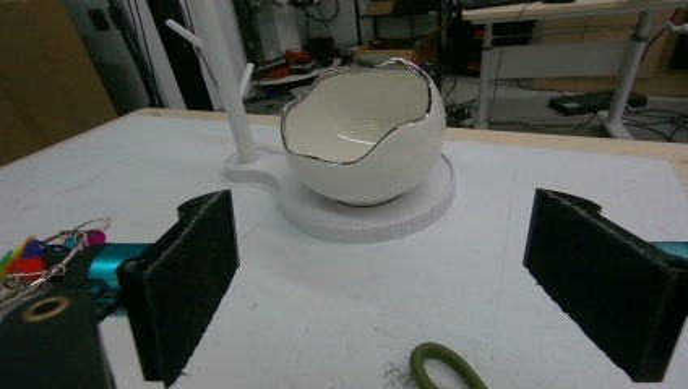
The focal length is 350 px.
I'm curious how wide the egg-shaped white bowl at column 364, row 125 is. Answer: 122 millimeters
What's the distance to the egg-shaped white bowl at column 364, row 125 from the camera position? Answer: 340 millimeters
